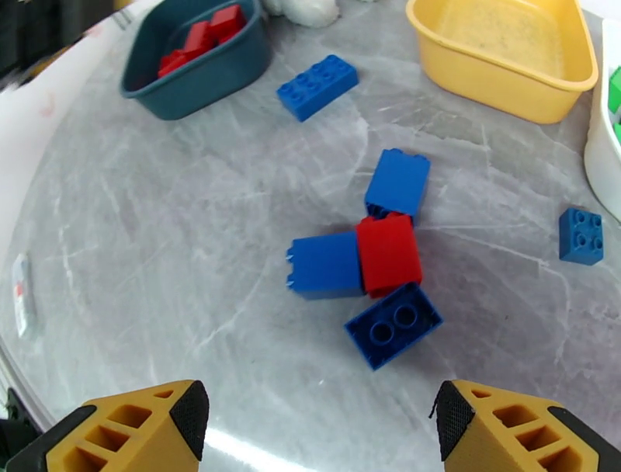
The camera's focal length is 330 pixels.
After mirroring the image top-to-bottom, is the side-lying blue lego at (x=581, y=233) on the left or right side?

right

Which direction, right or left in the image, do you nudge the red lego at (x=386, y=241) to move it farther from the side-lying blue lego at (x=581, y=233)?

left

